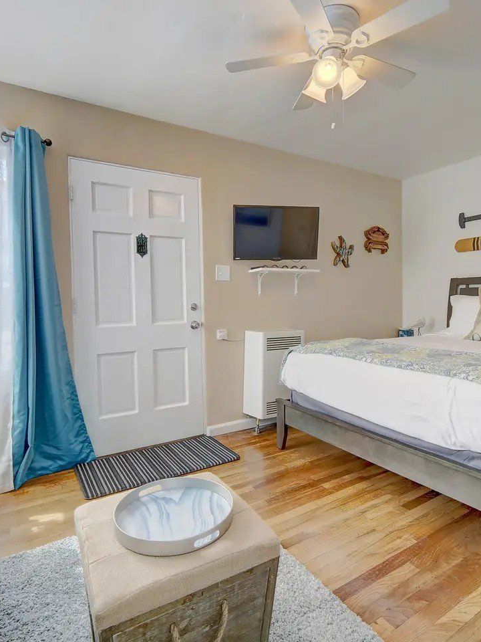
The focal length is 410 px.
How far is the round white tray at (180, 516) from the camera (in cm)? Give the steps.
Endpoints: (114, 526), (233, 506)
Real span ≈ 35.7 cm
Span in pixels = sqrt((233 - 114)^2 + (526 - 506)^2) = 121 px
Depth = focal length * real span / span in pixels = 410 * 35.7 / 121 = 121.0 cm
